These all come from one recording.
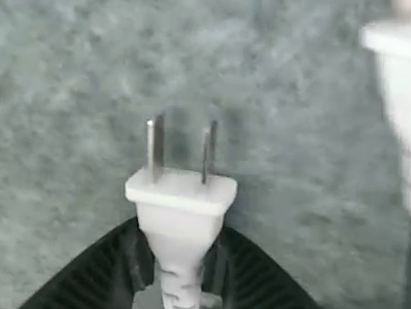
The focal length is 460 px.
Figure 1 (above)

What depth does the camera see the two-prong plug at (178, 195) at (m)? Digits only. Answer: 0.102
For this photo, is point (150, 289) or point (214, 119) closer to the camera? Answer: point (214, 119)
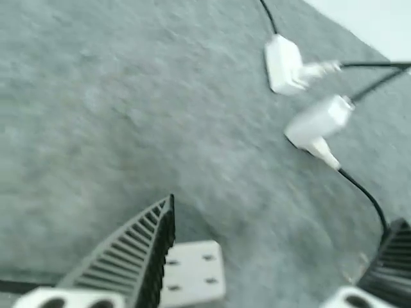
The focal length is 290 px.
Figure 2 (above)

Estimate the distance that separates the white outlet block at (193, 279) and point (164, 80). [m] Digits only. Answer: 0.139
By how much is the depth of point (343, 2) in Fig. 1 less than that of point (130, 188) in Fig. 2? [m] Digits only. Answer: 0.080
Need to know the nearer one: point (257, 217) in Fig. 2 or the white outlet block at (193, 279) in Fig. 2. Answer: white outlet block at (193, 279) in Fig. 2
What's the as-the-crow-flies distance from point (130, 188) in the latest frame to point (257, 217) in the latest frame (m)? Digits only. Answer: 0.096
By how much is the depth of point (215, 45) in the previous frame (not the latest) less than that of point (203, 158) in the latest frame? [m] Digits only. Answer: 0.107
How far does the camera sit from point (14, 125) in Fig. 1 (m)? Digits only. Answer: 0.120
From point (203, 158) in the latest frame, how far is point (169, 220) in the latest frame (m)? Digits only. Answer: 0.099
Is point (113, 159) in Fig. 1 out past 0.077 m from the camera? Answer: Yes.
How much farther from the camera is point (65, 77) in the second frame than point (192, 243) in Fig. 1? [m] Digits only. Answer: 0.068
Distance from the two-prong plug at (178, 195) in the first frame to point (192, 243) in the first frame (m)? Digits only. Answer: 0.014
